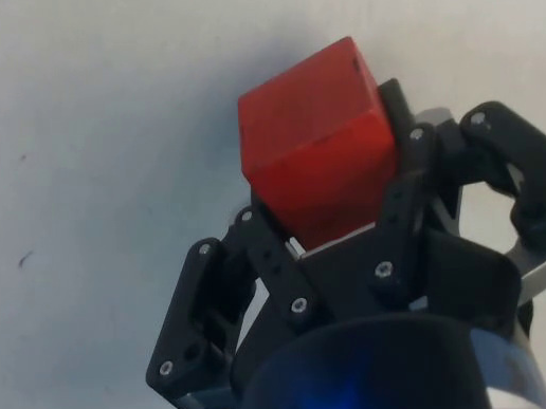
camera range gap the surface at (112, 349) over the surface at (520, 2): 0.127 m.
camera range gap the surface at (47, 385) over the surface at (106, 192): 0.099 m.
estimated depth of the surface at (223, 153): 0.322 m.
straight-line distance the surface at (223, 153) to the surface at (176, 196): 0.036 m.
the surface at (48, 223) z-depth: 0.342 m.
